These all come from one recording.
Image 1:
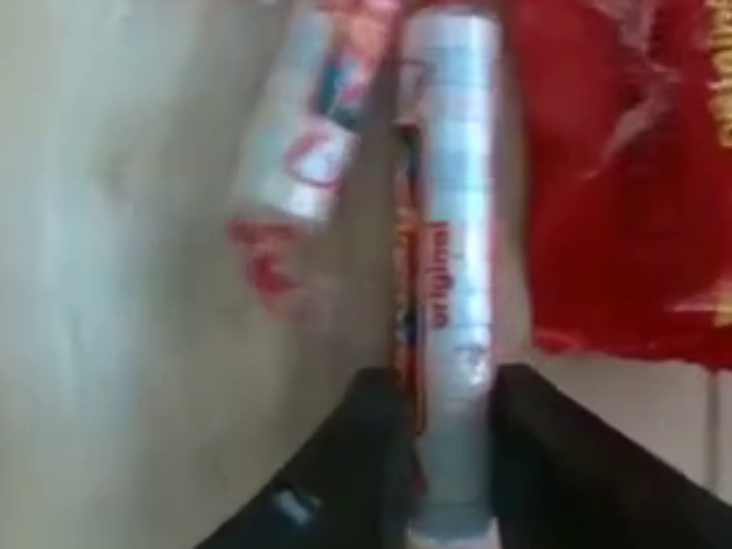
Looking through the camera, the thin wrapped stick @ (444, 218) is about 0.093 m away.
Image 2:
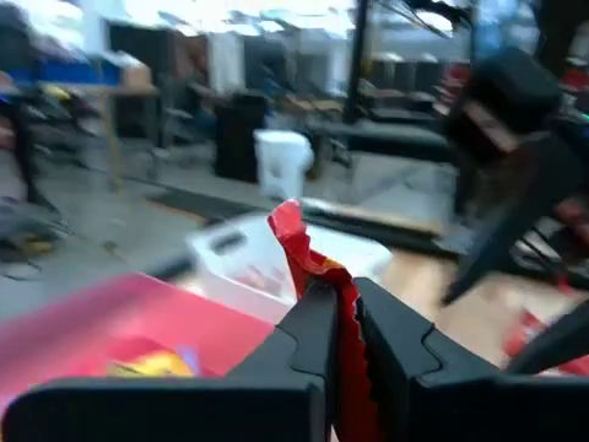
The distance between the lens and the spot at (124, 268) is 2.529 m.
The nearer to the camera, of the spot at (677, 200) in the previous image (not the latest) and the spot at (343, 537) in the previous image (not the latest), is the spot at (343, 537) in the previous image (not the latest).
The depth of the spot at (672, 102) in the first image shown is 0.091 m.
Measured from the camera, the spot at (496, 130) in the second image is 0.187 m away.
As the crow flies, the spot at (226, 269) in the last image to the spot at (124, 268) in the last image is 2.266 m.
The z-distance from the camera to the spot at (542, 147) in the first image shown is 0.098 m.
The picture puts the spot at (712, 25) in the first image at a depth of 0.087 m.
